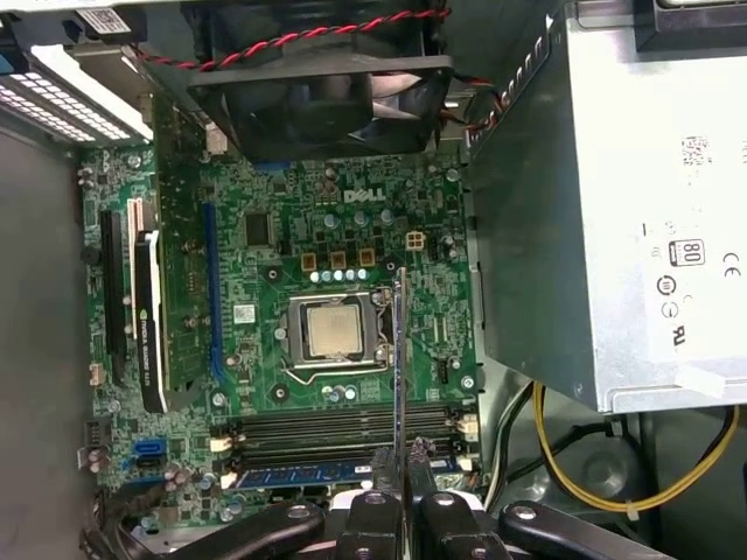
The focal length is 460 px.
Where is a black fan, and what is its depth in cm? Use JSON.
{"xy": [339, 96], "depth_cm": 18.3}
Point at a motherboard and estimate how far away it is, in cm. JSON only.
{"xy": [242, 337], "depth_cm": 29.4}
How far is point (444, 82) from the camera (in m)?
0.17
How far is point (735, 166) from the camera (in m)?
0.15
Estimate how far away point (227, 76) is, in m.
0.15
